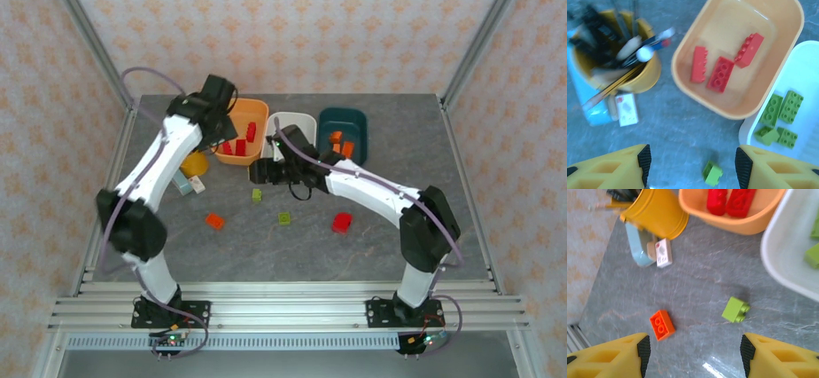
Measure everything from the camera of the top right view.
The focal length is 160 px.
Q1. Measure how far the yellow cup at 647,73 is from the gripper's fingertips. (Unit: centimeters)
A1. 13.9

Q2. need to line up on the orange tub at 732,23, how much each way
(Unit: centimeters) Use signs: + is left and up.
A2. [-7.9, 6.6]

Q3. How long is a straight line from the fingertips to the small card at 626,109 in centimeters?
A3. 21.6

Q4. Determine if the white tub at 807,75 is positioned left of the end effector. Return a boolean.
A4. False

